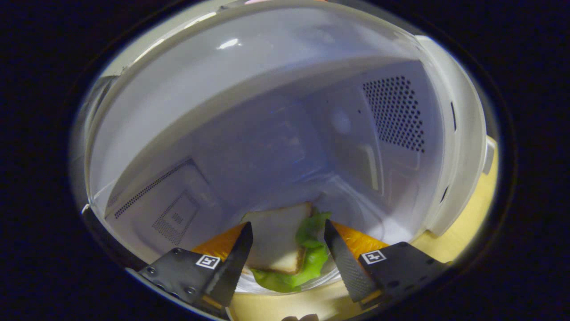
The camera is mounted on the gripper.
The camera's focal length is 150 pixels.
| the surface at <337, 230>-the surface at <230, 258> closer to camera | The surface at <230, 258> |
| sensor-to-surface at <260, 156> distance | 28.1cm |
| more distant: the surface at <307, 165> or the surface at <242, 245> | The surface at <307, 165> |
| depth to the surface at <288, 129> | 27.5cm |
